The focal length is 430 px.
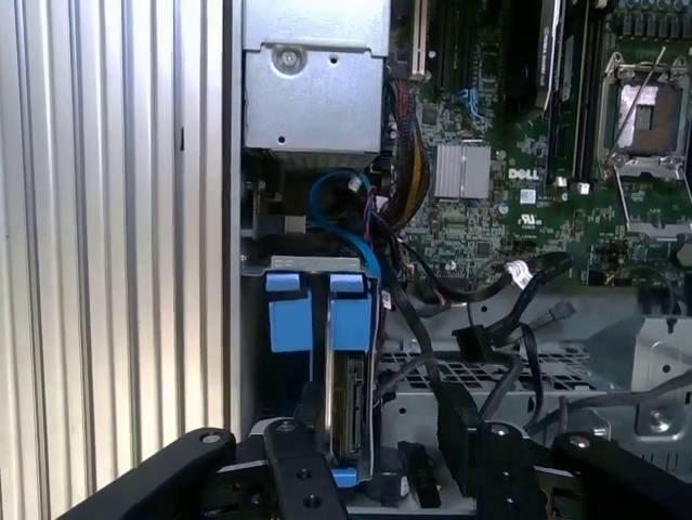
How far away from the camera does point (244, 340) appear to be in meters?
0.215

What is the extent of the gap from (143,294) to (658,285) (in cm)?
44.7

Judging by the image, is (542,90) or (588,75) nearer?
(542,90)

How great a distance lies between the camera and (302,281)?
0.217 m

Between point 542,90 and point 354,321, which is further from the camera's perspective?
point 542,90

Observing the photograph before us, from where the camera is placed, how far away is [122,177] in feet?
1.153

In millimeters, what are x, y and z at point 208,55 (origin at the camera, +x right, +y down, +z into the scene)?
(-112, -167, 349)

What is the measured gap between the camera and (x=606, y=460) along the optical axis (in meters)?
0.094

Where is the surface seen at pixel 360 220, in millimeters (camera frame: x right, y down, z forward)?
(9, -25, 274)

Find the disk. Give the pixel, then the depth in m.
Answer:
[352, 416], 0.228 m

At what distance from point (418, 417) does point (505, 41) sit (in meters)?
0.294

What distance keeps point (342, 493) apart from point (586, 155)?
309 millimetres

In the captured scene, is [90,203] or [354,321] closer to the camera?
[354,321]

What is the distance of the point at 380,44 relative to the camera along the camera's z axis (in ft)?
0.639

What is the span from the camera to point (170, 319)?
367 mm

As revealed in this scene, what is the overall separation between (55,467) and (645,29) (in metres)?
0.620

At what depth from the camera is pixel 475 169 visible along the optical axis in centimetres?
34.1

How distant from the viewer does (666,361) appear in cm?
29.0
